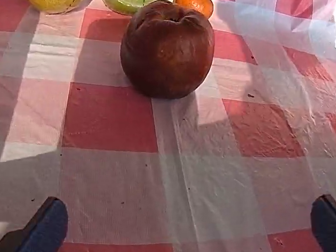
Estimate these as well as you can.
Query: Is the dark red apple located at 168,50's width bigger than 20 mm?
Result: Yes
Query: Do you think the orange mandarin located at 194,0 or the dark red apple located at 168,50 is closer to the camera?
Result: the dark red apple
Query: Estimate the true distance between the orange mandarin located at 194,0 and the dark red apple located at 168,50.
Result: 131 mm or so.
